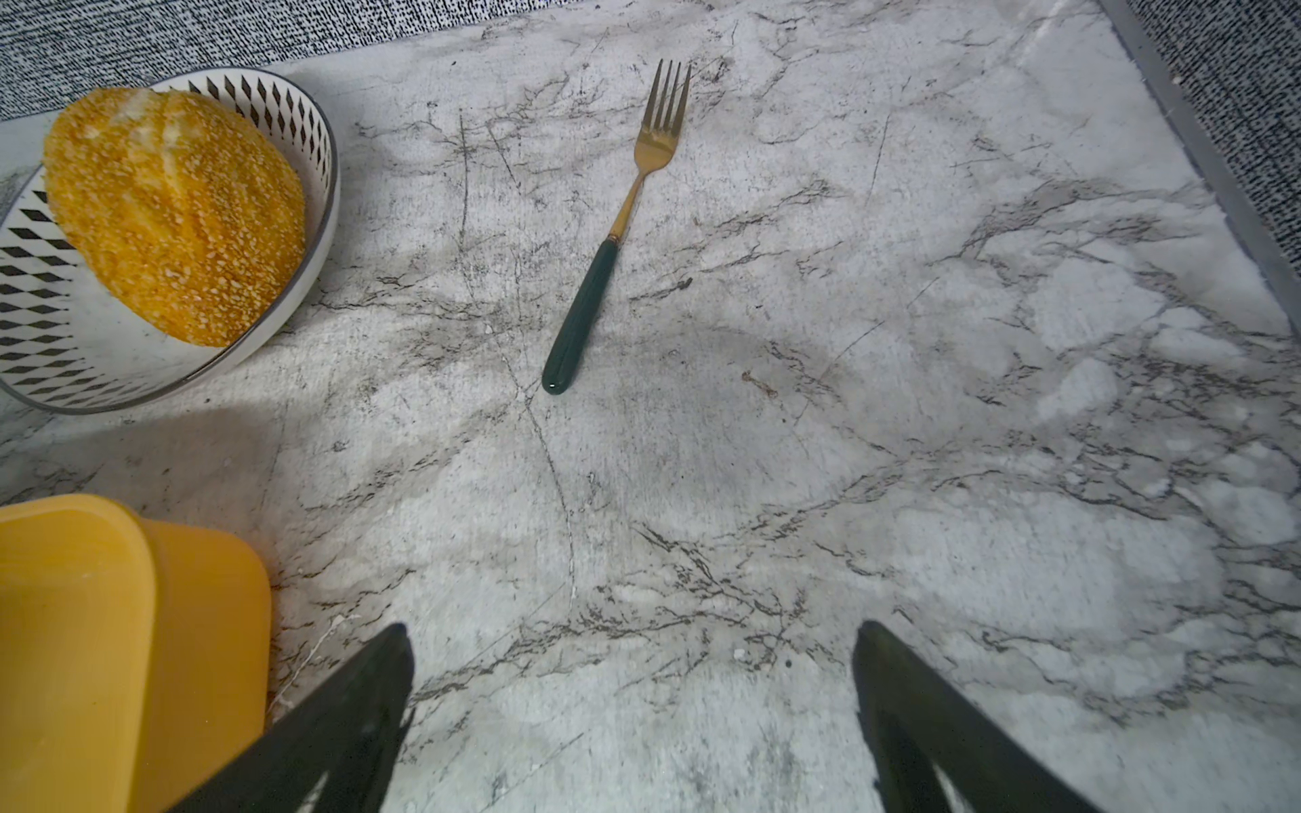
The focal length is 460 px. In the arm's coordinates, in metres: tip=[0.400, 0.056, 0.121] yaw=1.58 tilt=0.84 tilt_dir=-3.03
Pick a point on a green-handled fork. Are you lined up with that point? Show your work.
Green-handled fork: at (613, 232)
Going straight down, the gripper lands at: (663, 620)
Offset right in the picture ≈ -0.025 m
Offset up in the picture ≈ 0.184 m
Picture right, in the arm's axes = (cos(yaw), sin(yaw)) = (cos(1.58), sin(1.58)) = (-0.009, 1.000)
Picture up, in the arm's axes = (-sin(yaw), cos(yaw)) = (-1.000, -0.009)
Move = offset right × picture right + offset up × picture up = -0.025 × (-0.009, 1.000) + 0.184 × (-1.000, -0.009) = (-0.184, -0.027) m
Target = tip + move = (0.400, 0.056) + (-0.184, -0.027) = (0.216, 0.029) m
Length of the move = √((-0.184)² + (-0.027)²) = 0.186 m
Lined up (within 0.02 m)? 0.186 ≥ 0.02, so no
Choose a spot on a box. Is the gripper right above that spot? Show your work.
Box: at (105, 633)
Going straight down, the gripper lands at: (663, 620)
Offset right in the picture ≈ -0.263 m
Offset up in the picture ≈ -0.011 m
Picture right, in the arm's axes = (cos(yaw), sin(yaw)) = (cos(1.58), sin(1.58)) = (-0.009, 1.000)
Picture up, in the arm's axes = (-sin(yaw), cos(yaw)) = (-1.000, -0.009)
Move = offset right × picture right + offset up × picture up = -0.263 × (-0.009, 1.000) + (-0.011) × (-1.000, -0.009) = (0.013, -0.263) m
Target = tip + move = (0.400, 0.056) + (0.013, -0.263) = (0.413, -0.207) m
Length of the move = √(0.013² + (-0.263)²) = 0.263 m
Lined up (within 0.02 m)? 0.263 ≥ 0.02, so no
